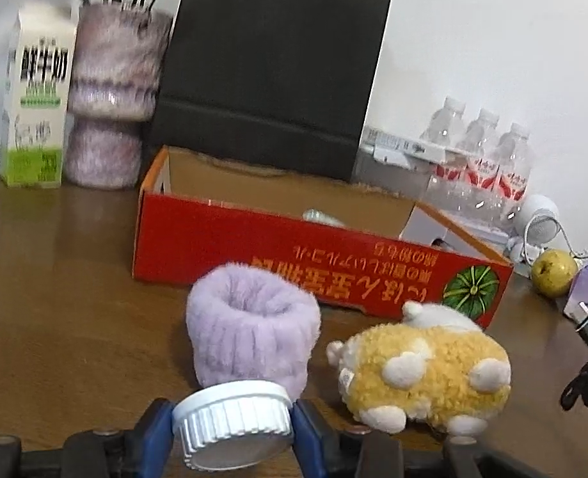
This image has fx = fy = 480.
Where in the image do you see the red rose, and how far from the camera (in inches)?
Not in frame
What's the camera's distance to the spot at (332, 16)? (in inches) A rough figure will do. Number only.
21
Depth estimate for the spot at (101, 312), please. (in inches) A rough figure will do. Number only.
12
Is there a fuzzy lilac sleeve in this image?
Yes
